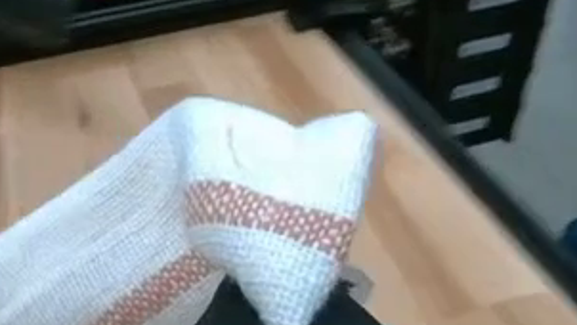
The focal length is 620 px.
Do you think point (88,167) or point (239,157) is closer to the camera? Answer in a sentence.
Looking at point (88,167) and point (239,157), what sits nearer the lens is point (239,157).
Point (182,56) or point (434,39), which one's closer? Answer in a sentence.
Out of point (434,39) and point (182,56), closest to the camera is point (182,56).
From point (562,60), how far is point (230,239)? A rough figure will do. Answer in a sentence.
The vector from point (562,60) to point (230,239) has a length of 87 inches.
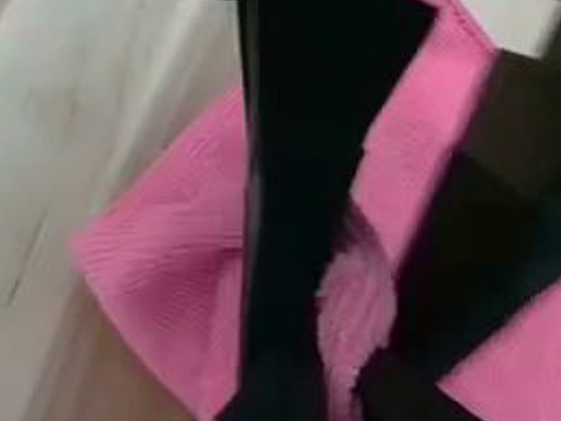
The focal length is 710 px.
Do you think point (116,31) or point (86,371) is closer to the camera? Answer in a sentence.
Looking at point (116,31) and point (86,371), what sits nearer the lens is point (86,371).
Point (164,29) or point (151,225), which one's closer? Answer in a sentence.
Out of point (151,225) and point (164,29), closest to the camera is point (151,225).
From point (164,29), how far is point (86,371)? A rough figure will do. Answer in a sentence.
The vector from point (164,29) to point (86,371) has a length of 4 inches.
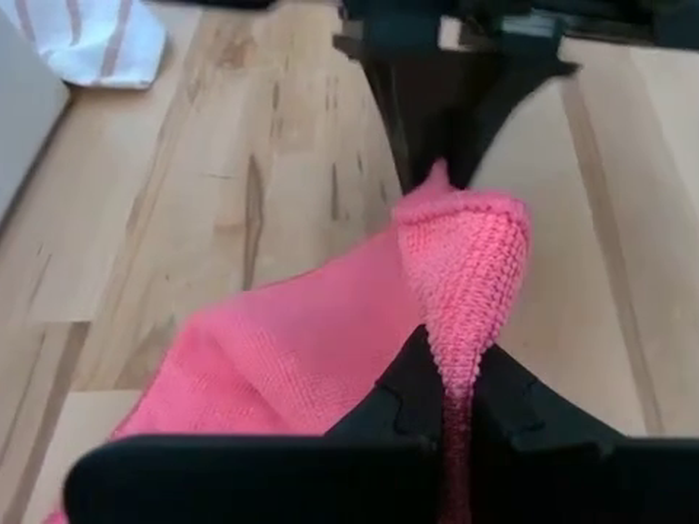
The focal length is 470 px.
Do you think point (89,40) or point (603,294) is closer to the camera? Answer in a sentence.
Looking at point (89,40) and point (603,294), what sits nearer the lens is point (603,294).
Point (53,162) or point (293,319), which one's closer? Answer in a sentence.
Out of point (293,319) and point (53,162), closest to the camera is point (293,319).
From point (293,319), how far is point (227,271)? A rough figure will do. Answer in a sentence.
The vector from point (293,319) to point (227,271) has a length of 2 inches.
